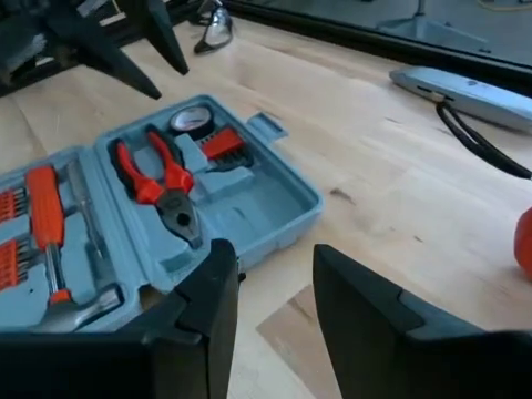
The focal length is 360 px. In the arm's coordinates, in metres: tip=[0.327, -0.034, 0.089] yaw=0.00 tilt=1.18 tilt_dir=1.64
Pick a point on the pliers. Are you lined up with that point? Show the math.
Pliers: pixel (169, 197)
Going straight down, the gripper lands at: (303, 387)
Error right in the image ≈ -0.083 m
Error up in the image ≈ 0.128 m
Image right, in the arm's axes = (cos(yaw), sin(yaw)) = (cos(0.00), sin(0.00)) = (1.000, 0.000)
Image up, in the arm's axes = (-sin(yaw), cos(yaw)) = (0.000, 1.000)
Move = error right · image right + error up · image up = -0.083 · (1.000, 0.000) + 0.128 · (0.000, 1.000) = (-0.083, 0.128) m
Goal = tip + move = (0.327, -0.034) + (-0.083, 0.128) = (0.244, 0.094) m
Length of the move = √((-0.083)² + 0.128²) = 0.153 m
Lined up (within 0.02 m)? 0.153 ≥ 0.02, so no
